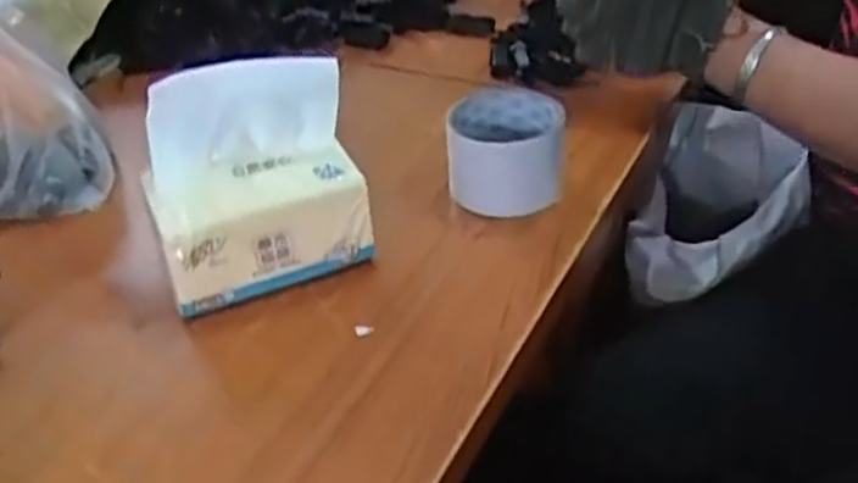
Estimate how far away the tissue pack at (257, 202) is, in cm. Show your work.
Opposite edges: (223, 63), (274, 291)
Physical size ≈ 15.2 cm
Apparent size = √((274 − 223)² + (291 − 63)²) = 234 px
Focal length ≈ 870 px
Distance from the camera = focal length × physical size ÷ apparent size = 870 × 15.2 ÷ 234 = 56.5 cm
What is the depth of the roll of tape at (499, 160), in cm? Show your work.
Opposite edges: (505, 86), (505, 218)
Physical size ≈ 9.9 cm
Apparent size = 218 − 86 = 132 px
Distance from the camera = focal length × physical size ÷ apparent size = 870 × 9.9 ÷ 132 = 65.2 cm
